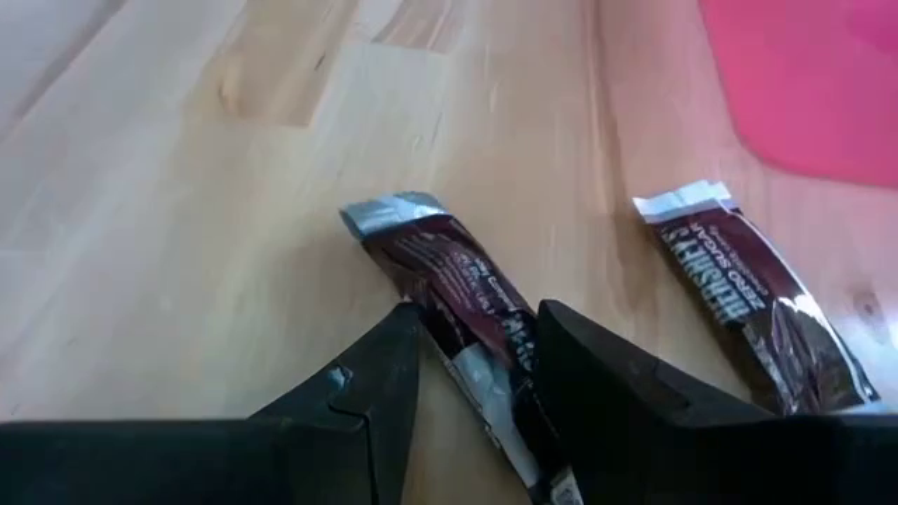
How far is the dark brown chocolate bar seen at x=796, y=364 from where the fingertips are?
2.9 in
